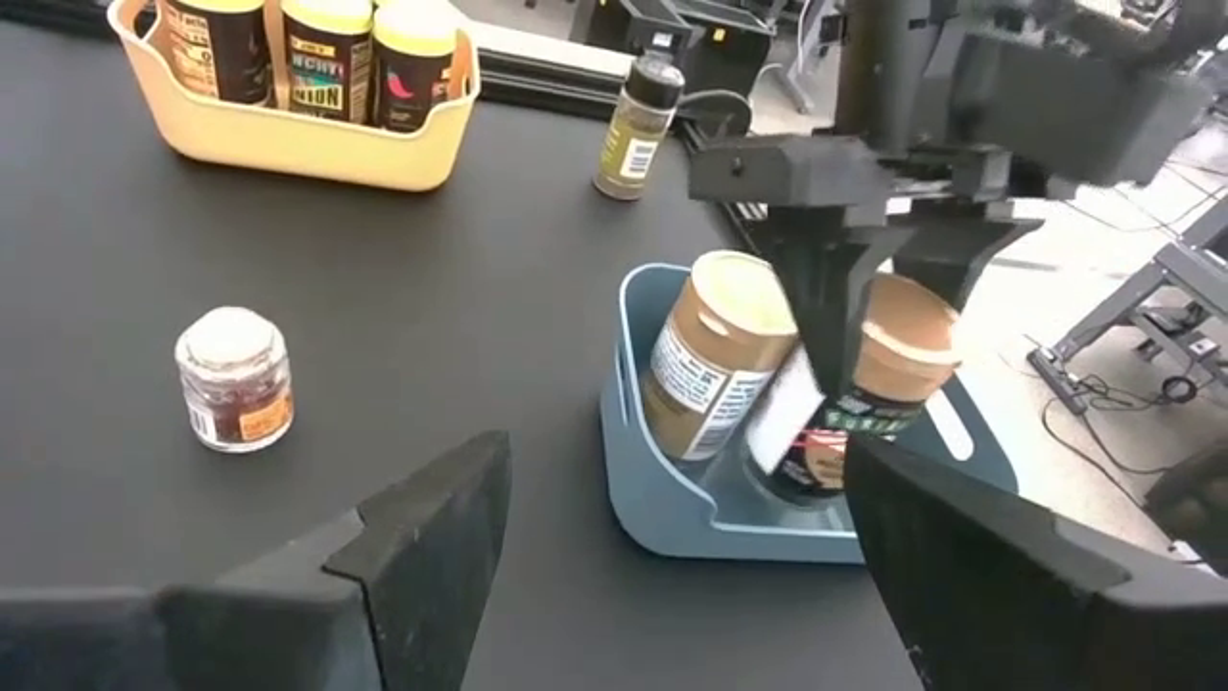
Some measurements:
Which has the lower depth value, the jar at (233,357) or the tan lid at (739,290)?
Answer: the jar
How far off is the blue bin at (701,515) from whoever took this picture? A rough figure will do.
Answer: approx. 26 centimetres
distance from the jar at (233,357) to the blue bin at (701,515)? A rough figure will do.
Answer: approx. 20 centimetres
